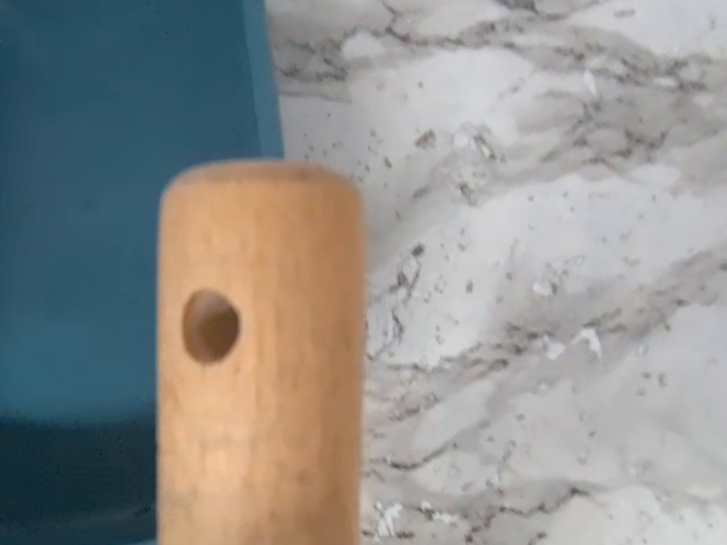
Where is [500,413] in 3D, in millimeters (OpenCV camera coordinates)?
(40, 41, 234)

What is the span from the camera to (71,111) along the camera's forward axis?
0.895 feet

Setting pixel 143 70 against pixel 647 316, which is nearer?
pixel 647 316

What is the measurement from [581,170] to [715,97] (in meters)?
0.043

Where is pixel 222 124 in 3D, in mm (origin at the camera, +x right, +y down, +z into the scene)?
(-51, -48, 265)

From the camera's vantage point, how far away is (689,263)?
244mm

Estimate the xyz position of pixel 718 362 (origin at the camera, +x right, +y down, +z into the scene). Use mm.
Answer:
(100, 26, 234)

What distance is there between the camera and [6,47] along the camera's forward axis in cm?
28.2

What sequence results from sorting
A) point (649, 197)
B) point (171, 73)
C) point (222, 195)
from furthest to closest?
point (171, 73) > point (649, 197) > point (222, 195)

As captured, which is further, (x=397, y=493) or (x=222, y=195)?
(x=397, y=493)

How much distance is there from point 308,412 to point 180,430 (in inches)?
0.51

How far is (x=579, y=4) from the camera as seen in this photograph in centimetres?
27.2

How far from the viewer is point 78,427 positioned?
0.236 m

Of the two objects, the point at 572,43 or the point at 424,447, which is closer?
the point at 424,447

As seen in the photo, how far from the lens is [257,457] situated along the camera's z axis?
68 mm

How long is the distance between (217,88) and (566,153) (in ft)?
0.392

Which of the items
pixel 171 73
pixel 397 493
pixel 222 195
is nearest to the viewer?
pixel 222 195

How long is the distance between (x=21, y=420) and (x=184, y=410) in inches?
7.91

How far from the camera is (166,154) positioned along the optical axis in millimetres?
264

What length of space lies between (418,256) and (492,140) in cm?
4.3

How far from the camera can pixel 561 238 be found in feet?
0.816

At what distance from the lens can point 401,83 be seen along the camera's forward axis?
0.883 ft

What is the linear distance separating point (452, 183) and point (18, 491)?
177mm
